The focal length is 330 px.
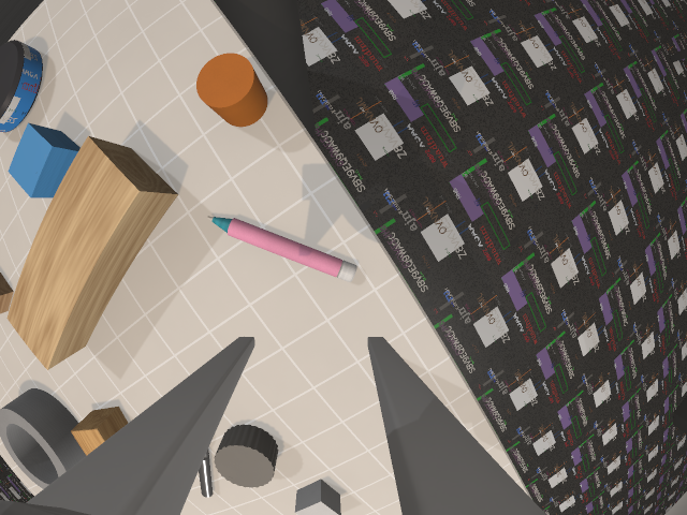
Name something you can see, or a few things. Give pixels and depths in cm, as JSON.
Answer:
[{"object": "marker", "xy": [287, 248], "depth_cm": 20.3}, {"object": "cylinder", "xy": [232, 89], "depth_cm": 15.7}, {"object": "cube", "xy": [318, 500], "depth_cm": 21.8}, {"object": "cap", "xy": [247, 456], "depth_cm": 20.7}, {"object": "block", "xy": [86, 247], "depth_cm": 15.6}]

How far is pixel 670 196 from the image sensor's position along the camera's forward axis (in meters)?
1.04

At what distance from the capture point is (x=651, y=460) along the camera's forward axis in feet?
4.31

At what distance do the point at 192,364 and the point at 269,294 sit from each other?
84 millimetres

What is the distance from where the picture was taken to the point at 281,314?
0.22 m

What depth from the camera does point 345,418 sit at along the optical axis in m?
0.23

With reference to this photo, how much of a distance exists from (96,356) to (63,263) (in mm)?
107

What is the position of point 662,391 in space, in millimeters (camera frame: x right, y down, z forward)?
(1891, 791, 1209)

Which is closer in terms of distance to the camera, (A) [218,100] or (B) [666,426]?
(A) [218,100]

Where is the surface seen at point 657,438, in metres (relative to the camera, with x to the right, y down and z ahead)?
(2.103, 1.212, 1.277)

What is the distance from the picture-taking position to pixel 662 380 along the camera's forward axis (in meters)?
1.20

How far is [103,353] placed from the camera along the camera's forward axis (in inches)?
8.61

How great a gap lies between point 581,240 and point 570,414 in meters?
0.80

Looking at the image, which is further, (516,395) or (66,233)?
(516,395)

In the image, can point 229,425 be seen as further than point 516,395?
No

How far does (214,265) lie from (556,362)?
4.485 ft

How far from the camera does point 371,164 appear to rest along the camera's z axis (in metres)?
0.97

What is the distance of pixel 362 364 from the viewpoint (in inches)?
8.98
